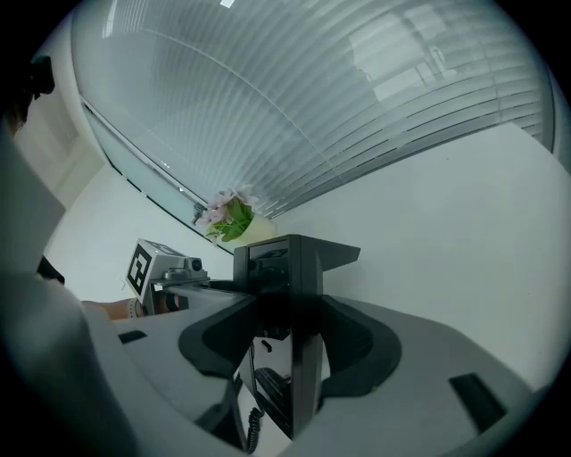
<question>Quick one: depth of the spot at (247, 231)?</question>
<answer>Close to 14.2 inches.</answer>
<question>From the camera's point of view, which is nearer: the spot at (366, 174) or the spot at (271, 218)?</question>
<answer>The spot at (366, 174), I think.</answer>
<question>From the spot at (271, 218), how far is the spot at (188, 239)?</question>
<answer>Just about 50.1 inches.</answer>
